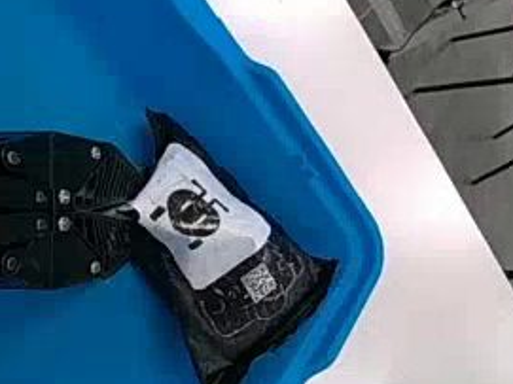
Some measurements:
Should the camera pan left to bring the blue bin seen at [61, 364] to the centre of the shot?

Yes.

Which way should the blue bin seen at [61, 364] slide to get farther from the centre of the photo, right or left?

Left.

